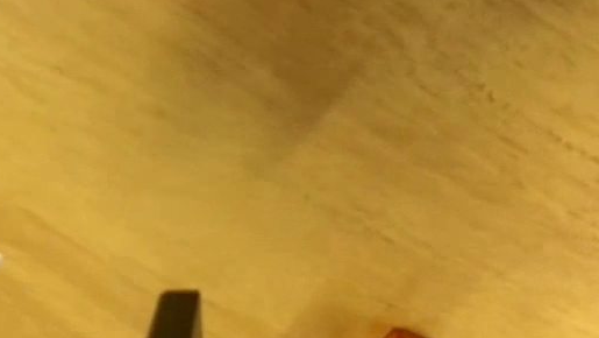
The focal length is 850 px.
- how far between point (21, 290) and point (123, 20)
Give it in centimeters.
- 8.7 cm
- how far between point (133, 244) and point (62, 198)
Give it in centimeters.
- 2.3 cm
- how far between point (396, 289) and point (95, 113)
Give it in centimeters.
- 9.9 cm
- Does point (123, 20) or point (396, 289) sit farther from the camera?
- point (396, 289)
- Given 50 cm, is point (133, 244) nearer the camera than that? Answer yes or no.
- yes
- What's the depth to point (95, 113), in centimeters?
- 20.8 cm
